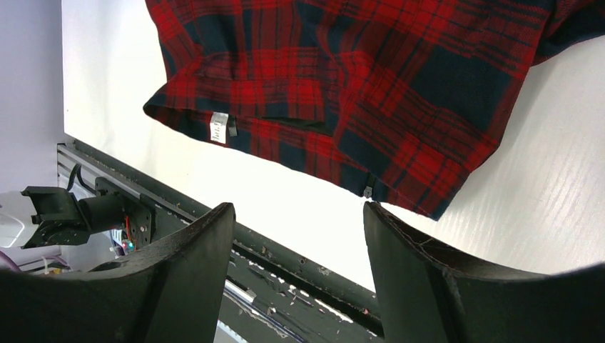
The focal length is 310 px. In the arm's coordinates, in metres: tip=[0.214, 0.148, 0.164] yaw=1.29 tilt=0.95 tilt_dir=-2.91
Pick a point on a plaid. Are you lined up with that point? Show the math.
Plaid: at (399, 73)
Spot straight below the gripper: (397, 176)
Error right in the image: about 0.010 m
Error up in the image: about 0.083 m
Image right, in the arm's axes = (cos(yaw), sin(yaw)) = (cos(1.29), sin(1.29)) = (0.277, 0.961)
Image up, in the arm's axes = (-sin(yaw), cos(yaw)) = (-0.961, 0.277)
Move = error right * image right + error up * image up = 0.010 * (0.277, 0.961) + 0.083 * (-0.961, 0.277) = (-0.077, 0.033) m
Target = tip + move = (0.214, 0.148) + (-0.077, 0.033) = (0.137, 0.181) m
Length of the move = sqrt((-0.077)^2 + 0.033^2) = 0.084 m
Lined up (within 0.02 m)? 0.084 >= 0.02, so no
